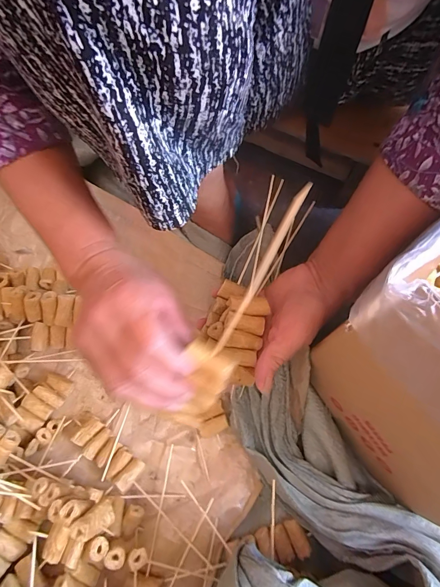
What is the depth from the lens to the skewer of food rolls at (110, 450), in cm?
41.7
